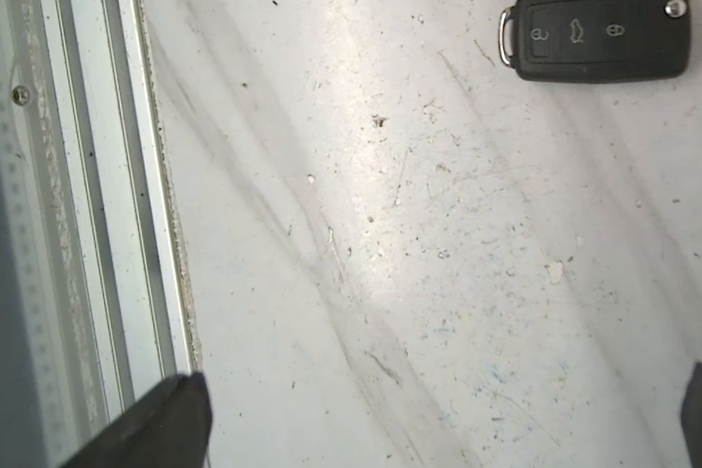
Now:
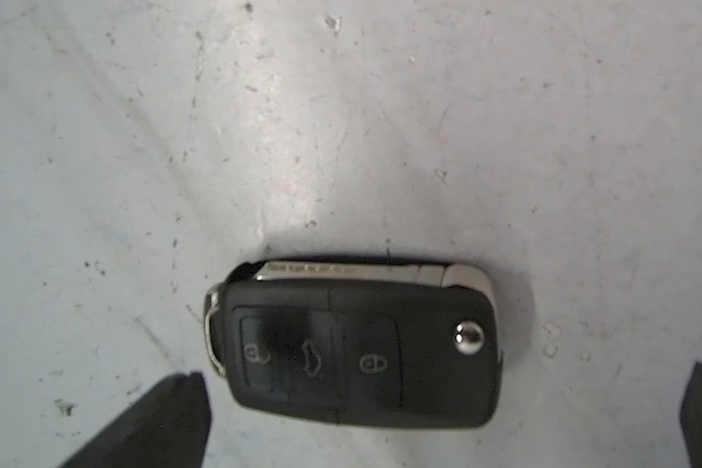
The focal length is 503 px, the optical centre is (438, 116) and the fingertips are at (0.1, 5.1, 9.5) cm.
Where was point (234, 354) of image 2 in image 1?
[523, 38]
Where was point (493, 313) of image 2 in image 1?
[689, 1]
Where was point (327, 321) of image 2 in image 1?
[588, 6]
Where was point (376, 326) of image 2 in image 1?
[619, 6]
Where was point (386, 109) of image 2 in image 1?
out of view
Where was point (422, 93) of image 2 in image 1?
out of view
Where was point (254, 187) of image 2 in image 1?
out of view
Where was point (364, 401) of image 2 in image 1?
[607, 55]
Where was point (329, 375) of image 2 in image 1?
[586, 40]
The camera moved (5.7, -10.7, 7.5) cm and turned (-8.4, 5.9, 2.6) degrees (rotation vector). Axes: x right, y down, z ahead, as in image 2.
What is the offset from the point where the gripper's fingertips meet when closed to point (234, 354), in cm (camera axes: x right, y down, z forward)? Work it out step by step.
Same point in image 1: (523, 38)
Lens distortion: small
With the camera's turn undone = (523, 38) rotated by (8.4, -5.9, -2.6) degrees = (467, -41)
Disparity in y = -41 - 354 = -395 px
Pixels from centre = -41 - 116 = -157 px
Depth = (focal length * move down - pixels from centre * move ahead) / disparity = (503 * (-10.7) - (-157) * 7.5) / (-395) = (-5382.1 - (-1177.5)) / (-395) = -4204.6 / (-395) = 10.6 cm
Right of the camera: about -4.3 cm
Down from the camera: about 4.7 cm
Offset = (right, down, depth) - fingertips = (-4.3, 4.7, 10.6) - (0.1, 5.1, 9.5) = (-4.4, -0.4, 1.1) cm
Would closing now pinch that exact spot? maybe
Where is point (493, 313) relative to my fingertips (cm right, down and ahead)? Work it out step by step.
Same point in image 1: (689, 1)
Lens distortion: small
With the camera's turn undone = (689, 1) rotated by (8.4, -5.9, -2.6) degrees = (630, -83)
Disparity in y = -83 - 313 = -396 px
Pixels from centre = -83 - 116 = -199 px
Depth = (focal length * move down - pixels from centre * move ahead) / disparity = (503 * (-10.7) - (-199) * 7.5) / (-396) = (-5382.1 - (-1492.5)) / (-396) = -3889.6 / (-396) = 9.8 cm
Right of the camera: about 1.1 cm
Down from the camera: about 3.6 cm
Offset = (right, down, depth) - fingertips = (1.1, 3.6, 9.8) - (0.1, 5.1, 9.5) = (1.0, -1.5, 0.3) cm
Would closing now pinch that exact spot? maybe
